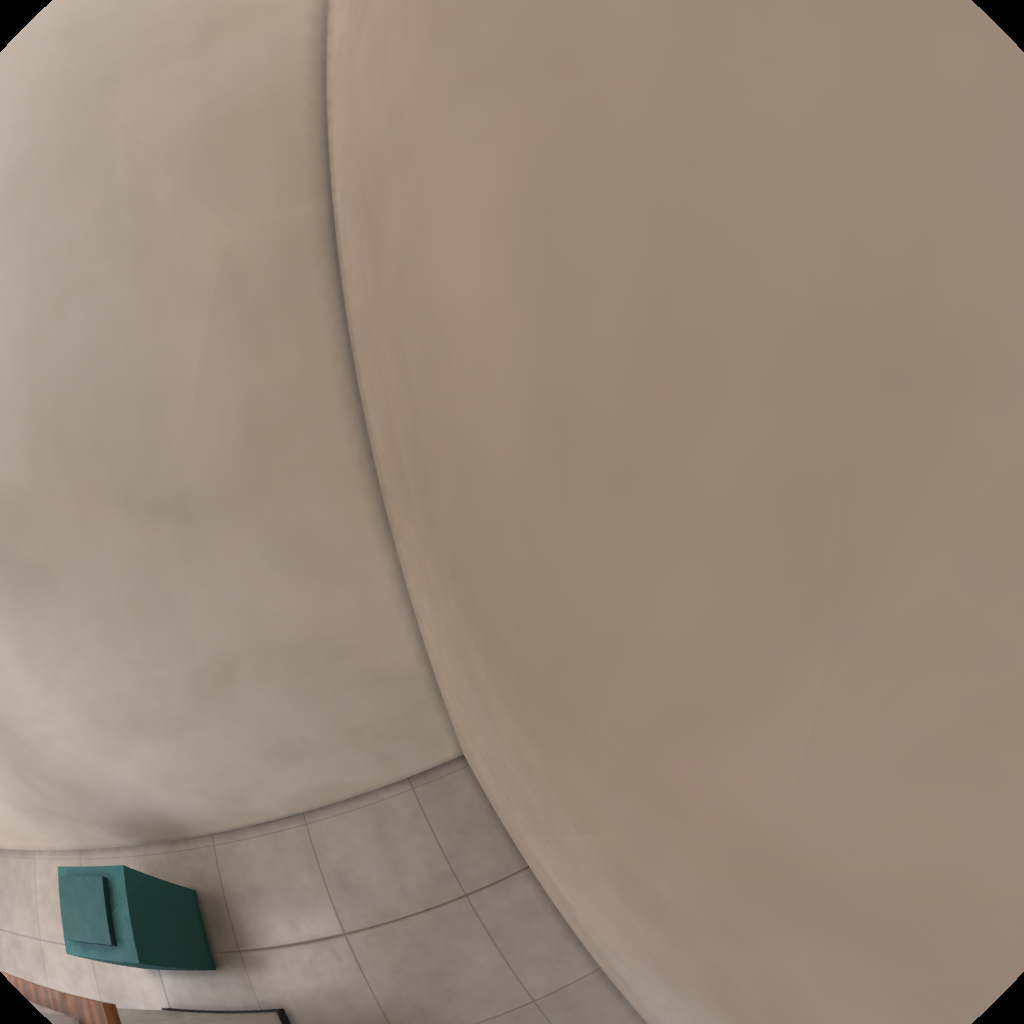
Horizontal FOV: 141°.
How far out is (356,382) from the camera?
652 millimetres

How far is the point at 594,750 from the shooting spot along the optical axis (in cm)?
20.7

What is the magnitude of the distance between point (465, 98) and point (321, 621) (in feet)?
3.141

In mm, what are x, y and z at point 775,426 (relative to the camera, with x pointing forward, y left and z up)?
(69, -52, 17)

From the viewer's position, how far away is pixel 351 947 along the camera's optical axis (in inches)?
31.76

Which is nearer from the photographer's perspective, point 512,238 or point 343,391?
point 512,238

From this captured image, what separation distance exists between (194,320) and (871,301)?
73.3 centimetres

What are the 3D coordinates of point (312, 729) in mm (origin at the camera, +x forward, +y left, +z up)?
(1028, 599, -653)

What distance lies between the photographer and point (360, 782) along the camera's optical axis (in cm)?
130.6

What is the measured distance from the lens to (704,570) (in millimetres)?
99

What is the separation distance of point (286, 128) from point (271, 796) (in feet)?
6.191

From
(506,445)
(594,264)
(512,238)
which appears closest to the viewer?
(594,264)

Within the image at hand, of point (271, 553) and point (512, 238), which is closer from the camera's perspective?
point (512, 238)

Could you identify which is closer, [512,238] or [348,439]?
[512,238]

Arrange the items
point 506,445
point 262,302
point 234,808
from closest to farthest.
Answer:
point 506,445 → point 262,302 → point 234,808

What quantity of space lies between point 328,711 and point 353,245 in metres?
1.140

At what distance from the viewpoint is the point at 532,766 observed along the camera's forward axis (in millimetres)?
374

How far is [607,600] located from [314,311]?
64.0 cm

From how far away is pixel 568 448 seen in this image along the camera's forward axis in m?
0.142

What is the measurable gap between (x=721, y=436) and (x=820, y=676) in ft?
0.197

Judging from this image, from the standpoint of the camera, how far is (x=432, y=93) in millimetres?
129

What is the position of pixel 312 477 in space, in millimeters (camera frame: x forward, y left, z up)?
(695, 364, 63)

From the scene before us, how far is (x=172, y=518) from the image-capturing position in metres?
0.579
